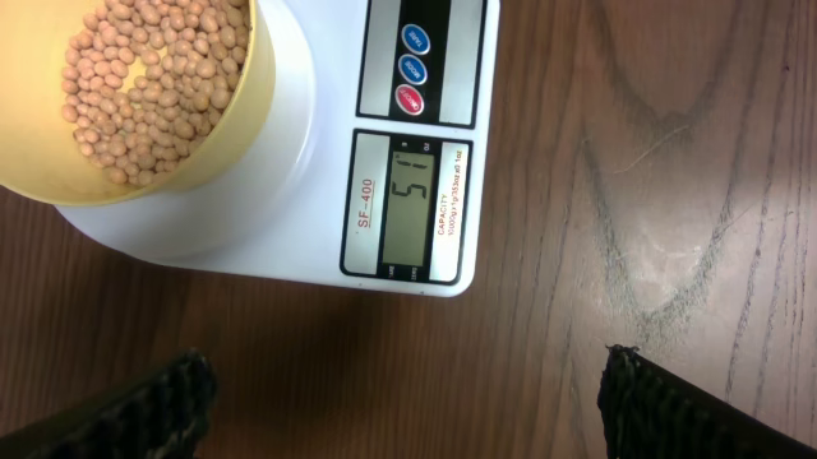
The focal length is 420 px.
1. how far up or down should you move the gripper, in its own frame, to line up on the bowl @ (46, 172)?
2.2 centimeters up
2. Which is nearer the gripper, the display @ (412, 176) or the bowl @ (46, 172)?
the display
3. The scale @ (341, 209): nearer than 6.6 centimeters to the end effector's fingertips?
no
